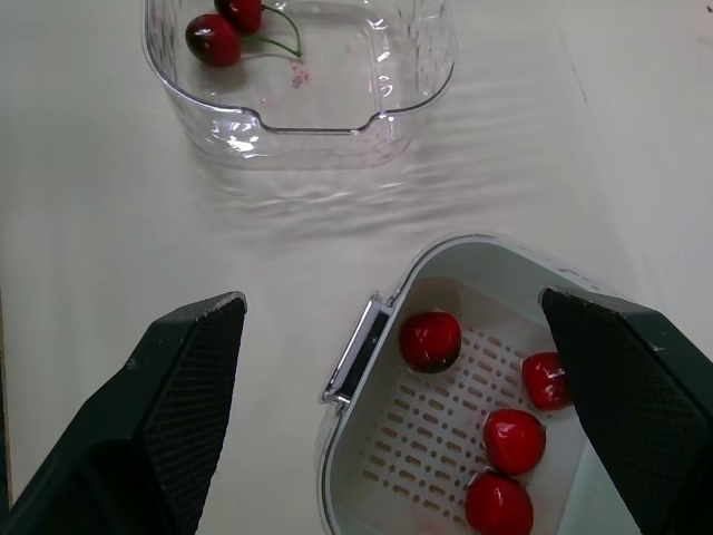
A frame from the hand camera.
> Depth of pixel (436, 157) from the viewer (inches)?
11
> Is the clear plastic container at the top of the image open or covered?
Open, with no lid
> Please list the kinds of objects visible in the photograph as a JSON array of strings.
["red cherries", "green stem", "clear plastic container", "white perforated basket", "dark gripper fingers", "white surface"]
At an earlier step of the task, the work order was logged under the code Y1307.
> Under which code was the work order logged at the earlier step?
The work order was logged under the code Y1307.
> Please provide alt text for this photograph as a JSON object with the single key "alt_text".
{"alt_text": "Overhead view of red cherries in a white perforated basket and a clear plastic container on a white surface, framed by two dark gripper fingers."}
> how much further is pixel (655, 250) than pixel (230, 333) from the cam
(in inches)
8
